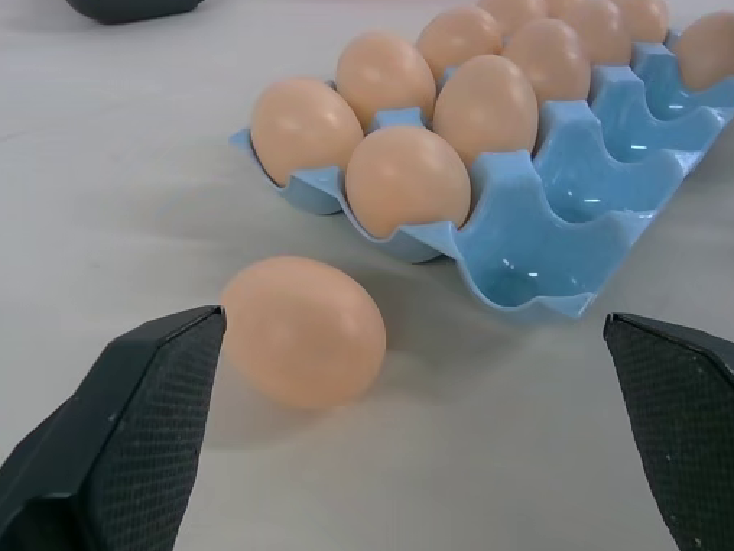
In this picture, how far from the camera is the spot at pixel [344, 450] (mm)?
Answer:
141 mm
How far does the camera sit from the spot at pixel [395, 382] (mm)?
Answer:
158 mm
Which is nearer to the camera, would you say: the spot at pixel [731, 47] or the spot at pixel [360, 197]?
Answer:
the spot at pixel [360, 197]
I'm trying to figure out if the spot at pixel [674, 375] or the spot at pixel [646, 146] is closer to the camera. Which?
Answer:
the spot at pixel [674, 375]
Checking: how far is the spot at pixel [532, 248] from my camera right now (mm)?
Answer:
182 mm
